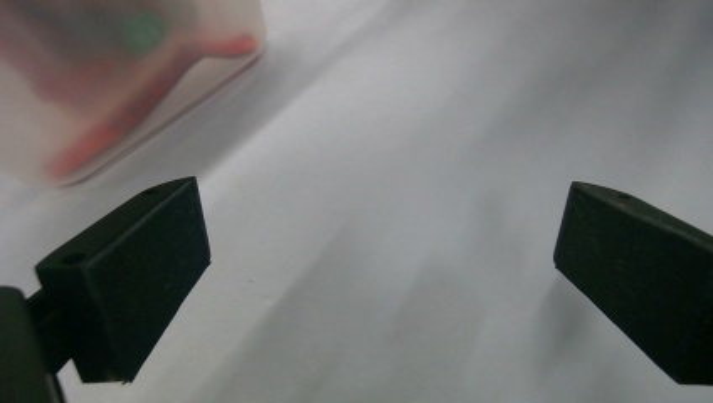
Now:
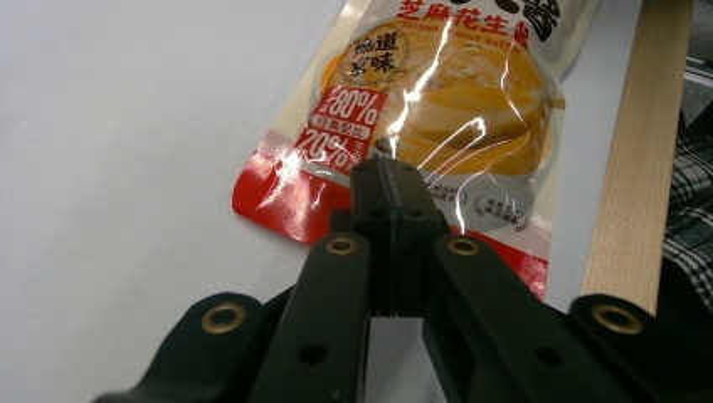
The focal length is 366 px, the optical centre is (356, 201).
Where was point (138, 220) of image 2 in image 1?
[447, 94]
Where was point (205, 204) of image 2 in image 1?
[493, 90]
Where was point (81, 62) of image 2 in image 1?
[398, 0]
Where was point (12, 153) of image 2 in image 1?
[361, 48]
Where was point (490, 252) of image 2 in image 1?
on the gripper
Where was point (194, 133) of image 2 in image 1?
[481, 48]
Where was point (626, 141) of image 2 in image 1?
out of view
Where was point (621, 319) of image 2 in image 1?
on the gripper
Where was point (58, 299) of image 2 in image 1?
[400, 129]
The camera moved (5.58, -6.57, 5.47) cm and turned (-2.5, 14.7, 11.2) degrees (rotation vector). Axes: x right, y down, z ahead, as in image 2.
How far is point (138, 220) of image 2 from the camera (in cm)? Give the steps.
Match in image 1: (447, 94)
Lens distortion: small
Without the rotation = (447, 94) rotated by (2.5, -14.7, -11.2) degrees = (329, 73)
Disparity in x = 329 - 138 = 191 px
Pixels from centre = 329 - 356 = -27 px
Depth = (focal length * move right - pixels from centre * move ahead) / disparity = (366 * 5.58 - (-27) * 5.47) / 191 = (2042.28 - (-147.69)) / 191 = 2189.97 / 191 = 11.5 cm
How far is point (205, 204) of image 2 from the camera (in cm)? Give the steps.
Match in image 1: (493, 90)
Lens distortion: small
Without the rotation = (493, 90) rotated by (2.5, -14.7, -11.2) degrees = (371, 64)
Disparity in x = 371 - 205 = 166 px
Pixels from centre = 371 - 356 = 15 px
Depth = (focal length * move right - pixels from centre * move ahead) / disparity = (366 * 5.58 - 15 * 5.47) / 166 = (2042.28 - 82.05) / 166 = 1960.23 / 166 = 11.8 cm
